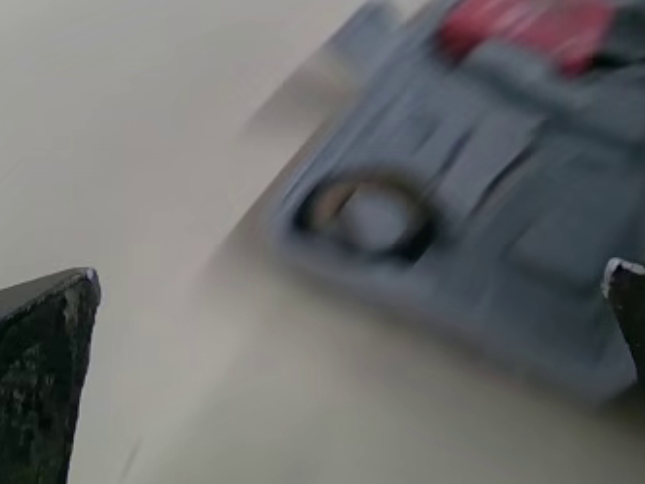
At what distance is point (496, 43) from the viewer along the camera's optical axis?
0.967 feet

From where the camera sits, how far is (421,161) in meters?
0.253

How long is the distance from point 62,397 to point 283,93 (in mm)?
213

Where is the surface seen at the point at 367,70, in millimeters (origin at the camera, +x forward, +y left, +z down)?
(278, -16, -63)

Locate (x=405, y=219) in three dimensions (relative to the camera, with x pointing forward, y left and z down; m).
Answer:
(0.235, -0.025, -0.007)

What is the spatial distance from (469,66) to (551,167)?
58mm

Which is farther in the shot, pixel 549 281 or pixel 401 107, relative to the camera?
pixel 401 107

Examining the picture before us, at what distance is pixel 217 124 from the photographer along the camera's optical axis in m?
0.276

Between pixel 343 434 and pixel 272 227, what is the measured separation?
0.067 m

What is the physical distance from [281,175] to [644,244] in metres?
0.115

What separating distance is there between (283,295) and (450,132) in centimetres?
8.6

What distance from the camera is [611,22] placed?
0.308 m

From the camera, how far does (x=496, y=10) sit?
0.305 metres

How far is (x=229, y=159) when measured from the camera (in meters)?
0.263

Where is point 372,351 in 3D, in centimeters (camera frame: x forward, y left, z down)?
(21.5, -1.4, 3.1)

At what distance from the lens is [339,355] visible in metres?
0.214

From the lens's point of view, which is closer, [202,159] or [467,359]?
[467,359]

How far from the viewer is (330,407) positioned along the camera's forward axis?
20.4cm

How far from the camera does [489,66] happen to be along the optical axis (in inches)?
11.36

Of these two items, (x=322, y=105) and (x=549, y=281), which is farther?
(x=322, y=105)

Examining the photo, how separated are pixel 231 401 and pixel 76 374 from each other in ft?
0.371
